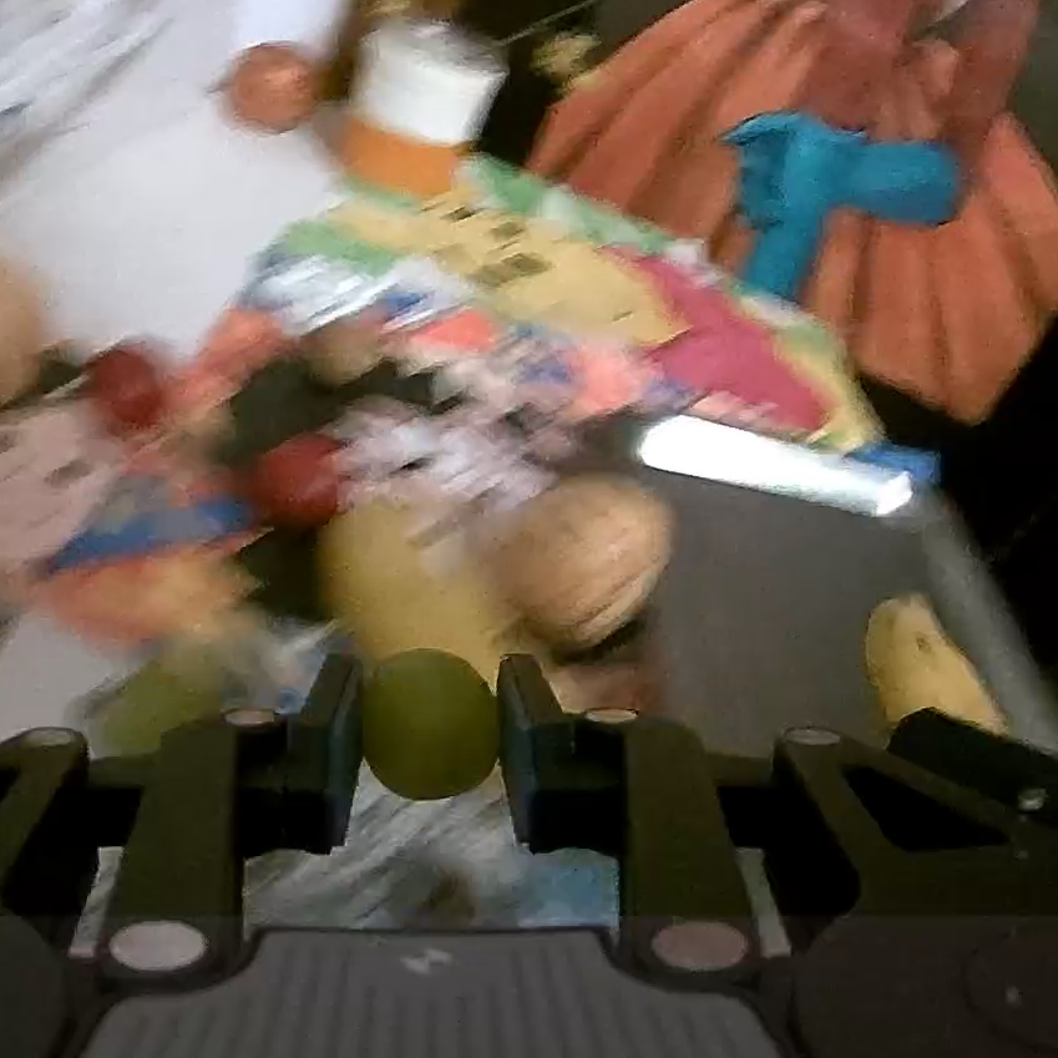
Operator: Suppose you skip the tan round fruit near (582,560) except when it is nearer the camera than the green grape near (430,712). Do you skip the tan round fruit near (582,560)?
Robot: yes
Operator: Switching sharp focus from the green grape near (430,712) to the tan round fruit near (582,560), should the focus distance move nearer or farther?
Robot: farther
